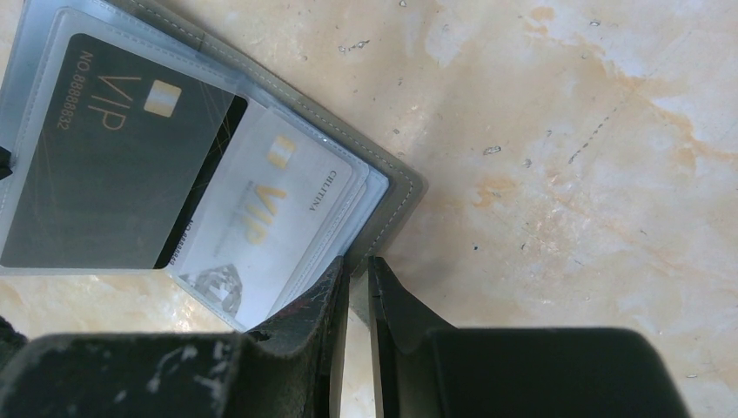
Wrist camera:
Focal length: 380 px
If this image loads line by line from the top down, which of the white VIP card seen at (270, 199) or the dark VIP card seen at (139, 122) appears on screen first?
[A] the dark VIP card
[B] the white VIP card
A
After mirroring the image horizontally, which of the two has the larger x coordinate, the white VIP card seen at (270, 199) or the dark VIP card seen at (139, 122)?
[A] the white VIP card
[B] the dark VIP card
B
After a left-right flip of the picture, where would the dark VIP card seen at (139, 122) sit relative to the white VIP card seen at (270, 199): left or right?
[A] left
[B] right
B
